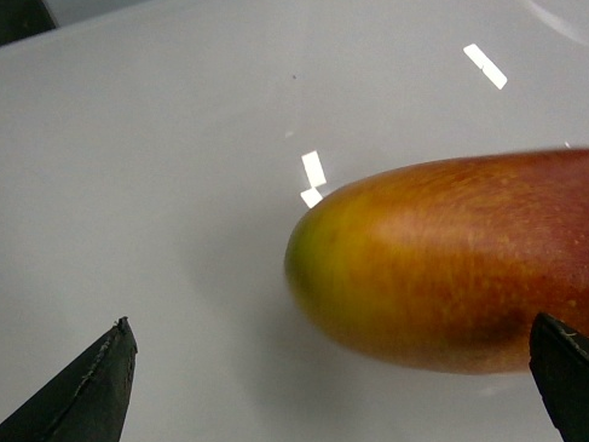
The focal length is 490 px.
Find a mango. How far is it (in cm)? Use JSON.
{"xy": [427, 264], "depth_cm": 10.8}
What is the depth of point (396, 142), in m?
0.207
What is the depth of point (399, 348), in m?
0.120
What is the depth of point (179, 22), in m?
0.225
